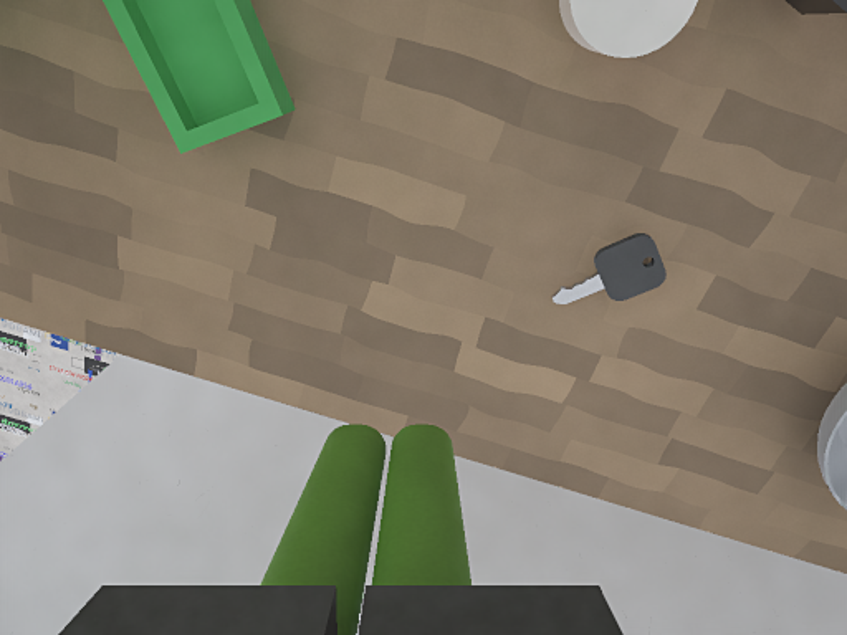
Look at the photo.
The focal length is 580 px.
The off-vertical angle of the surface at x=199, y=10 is 90°.
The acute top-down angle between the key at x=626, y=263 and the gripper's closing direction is 28°.
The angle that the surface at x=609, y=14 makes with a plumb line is 90°.
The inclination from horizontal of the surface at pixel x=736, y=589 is 90°.
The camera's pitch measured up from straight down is 28°.
